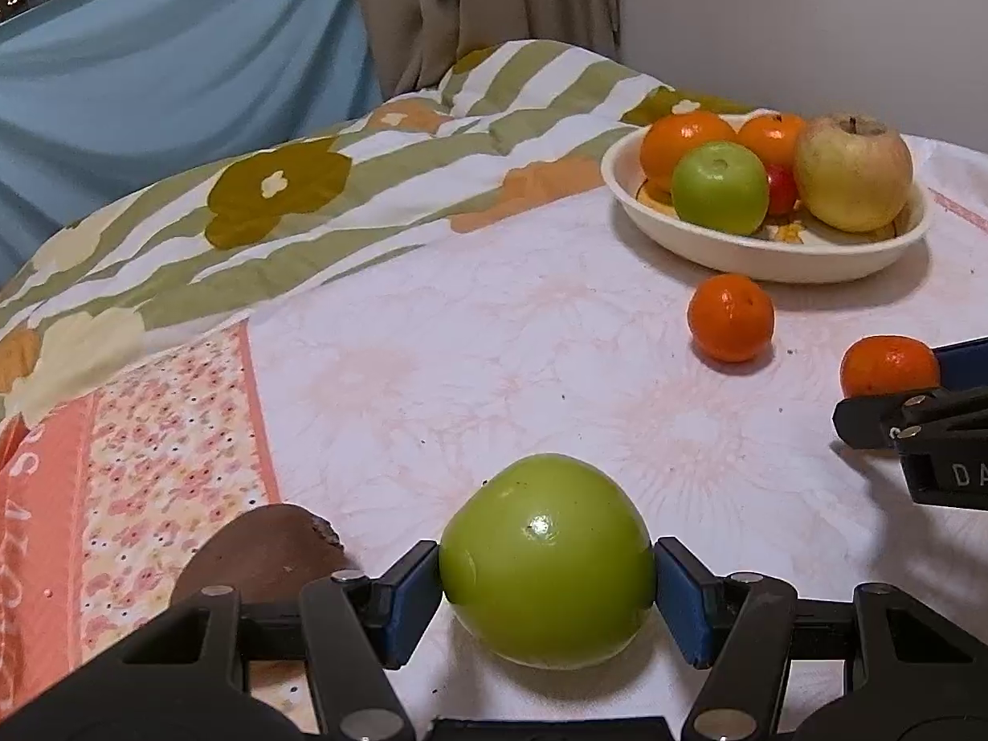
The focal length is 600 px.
How wide is the green apple seen at 547,567 from the gripper's point of view?
[A] 0.188 m
[B] 0.079 m
[C] 0.051 m
[D] 0.121 m
[C]
Which lies at a shorter distance from the camera: the yellowish apple seen at 855,172 or the small red tomato seen at 783,194?
[A] the yellowish apple
[B] the small red tomato
[A]
In terms of depth, which comes first from the camera: the bowl seen at 801,251 or the green apple seen at 547,567?
[A] the bowl
[B] the green apple
[B]
